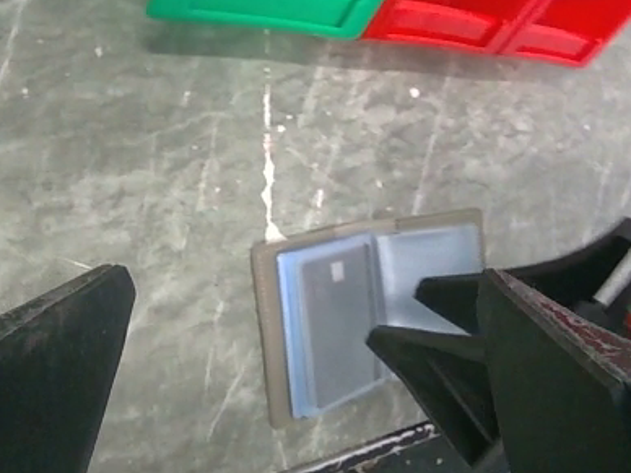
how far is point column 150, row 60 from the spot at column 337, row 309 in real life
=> 0.176 m
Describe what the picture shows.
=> A wrist camera looks down at a worn, scratched grey surface with a beige-rimmed case holding translucent pieces, green and red plastic bins at the top edge, and dark gripper parts at the sides.
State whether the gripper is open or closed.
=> The gripper is open.
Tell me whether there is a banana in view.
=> No, there isn't.
